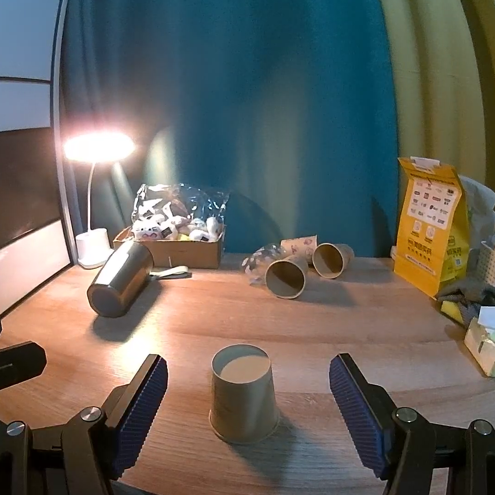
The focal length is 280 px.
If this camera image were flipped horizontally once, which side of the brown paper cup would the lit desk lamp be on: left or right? right
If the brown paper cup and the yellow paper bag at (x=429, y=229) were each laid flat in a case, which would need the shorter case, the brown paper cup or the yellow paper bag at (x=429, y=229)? the brown paper cup
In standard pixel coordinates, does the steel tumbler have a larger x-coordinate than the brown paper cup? no
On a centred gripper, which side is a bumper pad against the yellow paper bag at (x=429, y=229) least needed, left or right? left
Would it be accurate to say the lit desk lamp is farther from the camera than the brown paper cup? yes
